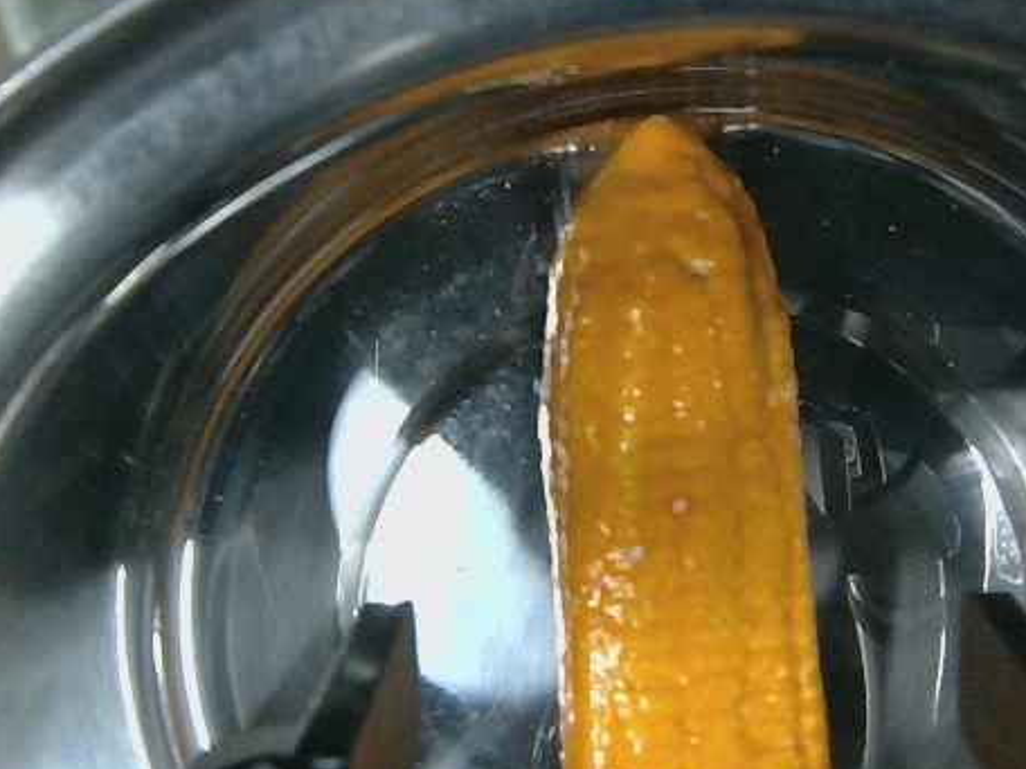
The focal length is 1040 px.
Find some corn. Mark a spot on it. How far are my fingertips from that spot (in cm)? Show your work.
Where the fingertips would meet: at (684, 642), depth ≈ 16.0 cm
Corn: at (669, 421), depth ≈ 15.9 cm
Forward = object depth − fingertip depth = 15.9 − 16.0 = -0.1 cm
Right of the fingertips ≈ -0.2 cm
Down from the fingertips ≈ -3.4 cm
Total distance = √(forward² + right² + down²) = √((-0.1)² + (-0.2)² + (-3.4)²) = 3.4 cm
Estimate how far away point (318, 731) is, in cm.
11.4
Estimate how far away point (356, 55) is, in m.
0.107
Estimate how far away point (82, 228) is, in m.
0.112
